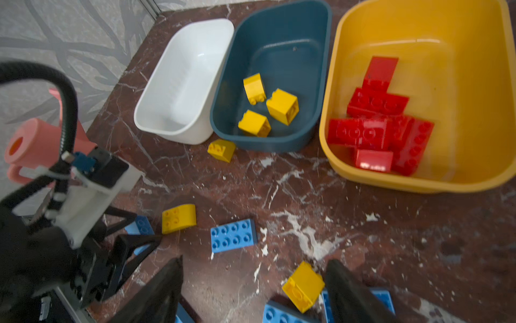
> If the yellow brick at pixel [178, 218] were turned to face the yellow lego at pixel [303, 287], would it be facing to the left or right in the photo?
right
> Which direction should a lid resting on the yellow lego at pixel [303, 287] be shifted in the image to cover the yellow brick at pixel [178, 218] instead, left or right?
left
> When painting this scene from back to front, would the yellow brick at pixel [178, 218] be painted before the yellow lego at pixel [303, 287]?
yes
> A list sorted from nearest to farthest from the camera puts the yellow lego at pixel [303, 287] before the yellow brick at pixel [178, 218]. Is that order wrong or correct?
correct
